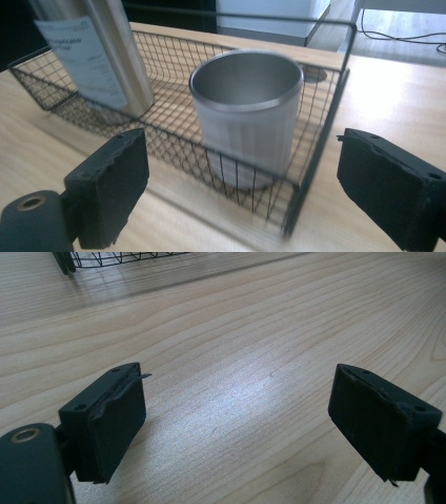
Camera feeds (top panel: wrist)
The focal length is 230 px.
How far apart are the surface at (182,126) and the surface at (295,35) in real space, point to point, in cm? Approximately 166.5 cm.
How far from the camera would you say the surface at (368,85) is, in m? It's about 0.318 m away.
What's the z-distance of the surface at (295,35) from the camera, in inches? The depth is 66.6 in.
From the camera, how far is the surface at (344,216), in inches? The surface at (344,216) sits about 7.6 in away.
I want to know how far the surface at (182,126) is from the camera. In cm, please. 29.2 cm, roughly.
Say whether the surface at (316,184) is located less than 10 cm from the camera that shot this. No.
